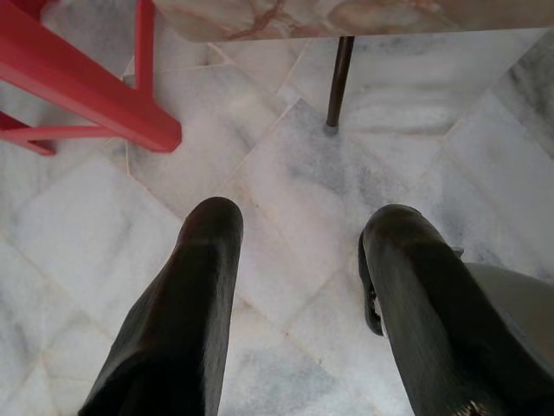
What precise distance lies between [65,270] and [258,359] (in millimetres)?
442

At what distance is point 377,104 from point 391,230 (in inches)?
23.62

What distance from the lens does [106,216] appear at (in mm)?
709

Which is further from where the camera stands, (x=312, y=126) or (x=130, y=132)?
(x=312, y=126)

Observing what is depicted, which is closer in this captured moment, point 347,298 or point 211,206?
point 211,206

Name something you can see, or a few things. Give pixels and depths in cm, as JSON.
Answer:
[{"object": "black stand leg", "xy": [339, 77], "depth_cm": 51.5}, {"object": "marble floor tiles", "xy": [286, 173], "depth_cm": 65.6}]

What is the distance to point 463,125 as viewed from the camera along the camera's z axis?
616mm

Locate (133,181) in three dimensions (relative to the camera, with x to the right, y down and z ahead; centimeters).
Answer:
(-29.3, -4.7, 70.2)

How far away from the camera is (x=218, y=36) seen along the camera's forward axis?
422mm

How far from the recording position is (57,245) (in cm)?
72.6

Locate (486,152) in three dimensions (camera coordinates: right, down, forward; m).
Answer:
(0.371, -0.093, 0.609)

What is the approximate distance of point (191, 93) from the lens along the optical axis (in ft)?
2.270

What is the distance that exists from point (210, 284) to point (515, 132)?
70.5cm

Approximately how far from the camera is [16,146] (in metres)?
0.756

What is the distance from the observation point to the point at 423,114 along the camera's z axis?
24.60 inches

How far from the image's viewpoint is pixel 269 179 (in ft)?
2.167

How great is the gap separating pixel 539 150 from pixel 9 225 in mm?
1066

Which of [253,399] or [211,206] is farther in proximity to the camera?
[253,399]
